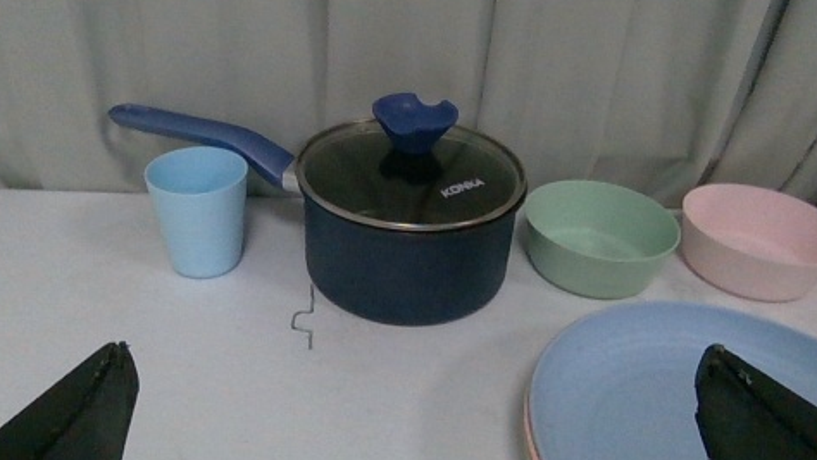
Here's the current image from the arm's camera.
How long is the light blue cup, as best you can tell? Report lengths in mm. 103 mm.
90 mm of clearance, enough for the light blue cup? Reply YES or NO. YES.
How far does the camera sit from the light blue plate? Report lengths in mm. 442 mm.
